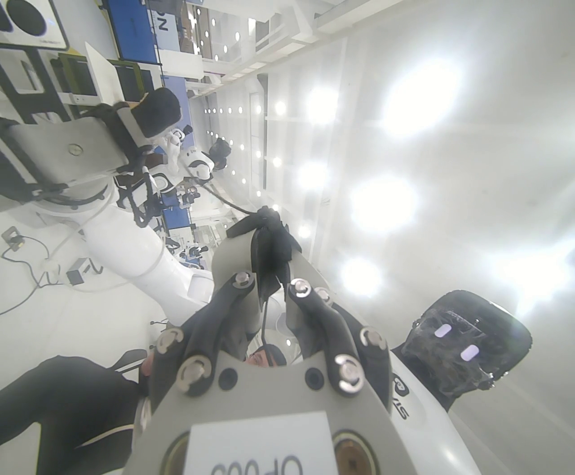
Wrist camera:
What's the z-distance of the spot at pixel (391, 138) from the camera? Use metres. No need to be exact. 4.0 metres
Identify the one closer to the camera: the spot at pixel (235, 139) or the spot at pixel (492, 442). the spot at pixel (492, 442)
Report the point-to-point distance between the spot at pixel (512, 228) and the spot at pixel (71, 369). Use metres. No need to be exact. 4.9 metres
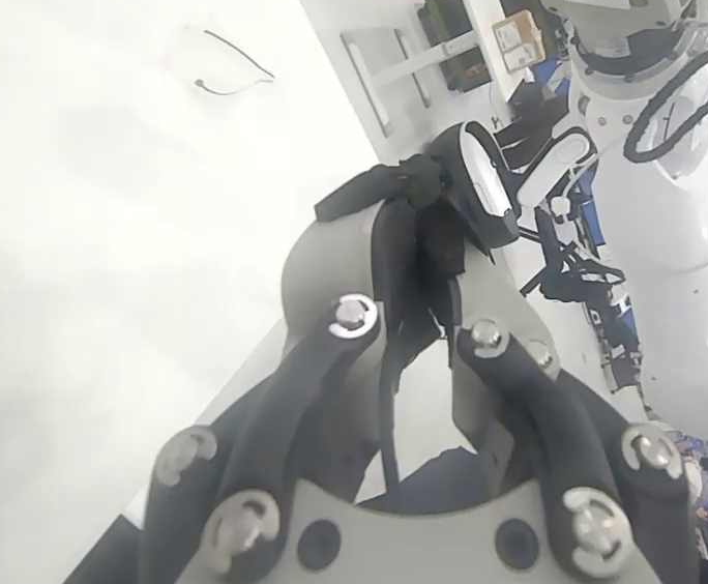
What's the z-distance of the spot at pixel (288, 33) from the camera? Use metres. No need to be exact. 0.5 metres
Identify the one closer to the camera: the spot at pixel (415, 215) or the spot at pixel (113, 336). the spot at pixel (415, 215)
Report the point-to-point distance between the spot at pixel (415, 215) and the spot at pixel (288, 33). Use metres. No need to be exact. 0.4 metres
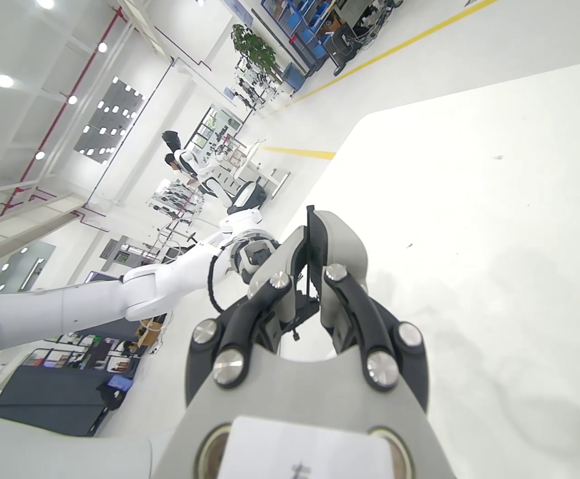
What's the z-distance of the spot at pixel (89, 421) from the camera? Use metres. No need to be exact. 3.3 metres
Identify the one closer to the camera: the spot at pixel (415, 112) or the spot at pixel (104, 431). the spot at pixel (415, 112)
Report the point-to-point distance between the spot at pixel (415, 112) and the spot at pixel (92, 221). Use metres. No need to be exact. 7.5 metres
